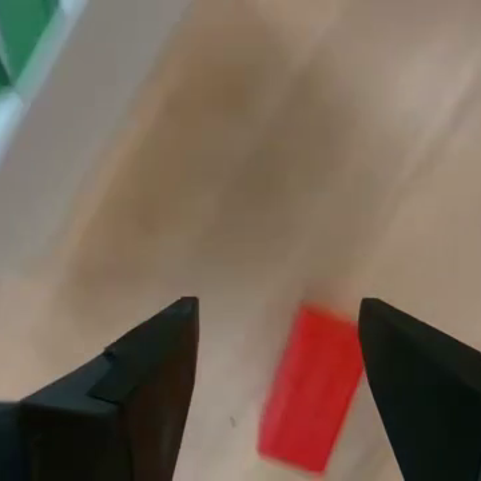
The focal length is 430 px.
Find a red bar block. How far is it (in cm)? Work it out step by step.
Pixel: (311, 388)
Endpoints: (275, 376), (352, 403)
Apparent size = √((352 - 275)² + (403 - 376)²) = 82 px
Actual size ≈ 3.6 cm
Distance from the camera = focal length · actual size / apparent size = 430 · 3.6 / 82 = 18.9 cm
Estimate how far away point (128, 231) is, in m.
0.20
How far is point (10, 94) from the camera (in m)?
0.19
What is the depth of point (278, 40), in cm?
18.6
